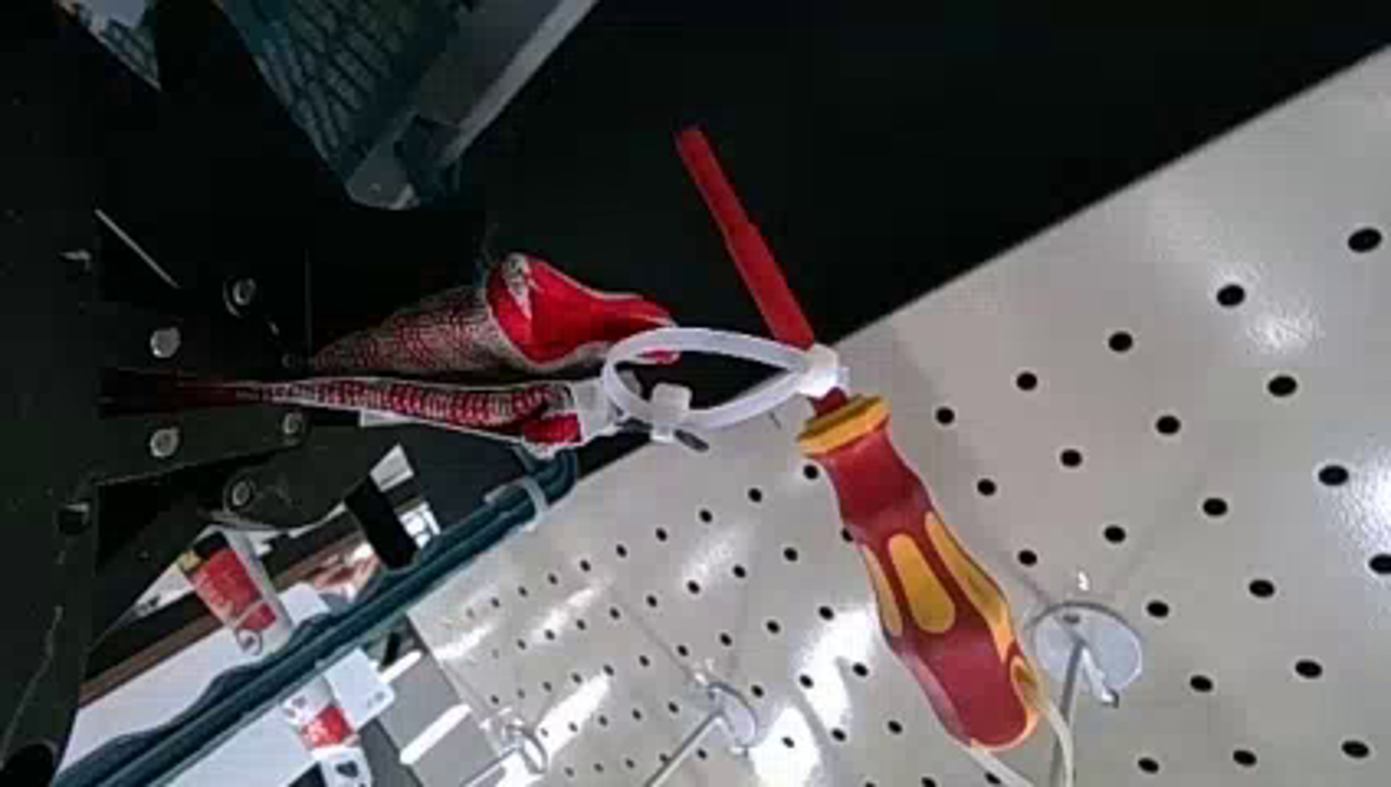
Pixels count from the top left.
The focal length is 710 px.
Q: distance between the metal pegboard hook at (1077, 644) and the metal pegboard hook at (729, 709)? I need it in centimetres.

Looks like 17 cm.

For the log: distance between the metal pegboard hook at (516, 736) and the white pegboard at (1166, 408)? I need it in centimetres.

~41 cm

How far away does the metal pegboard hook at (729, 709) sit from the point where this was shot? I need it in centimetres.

Estimated at 34 cm.

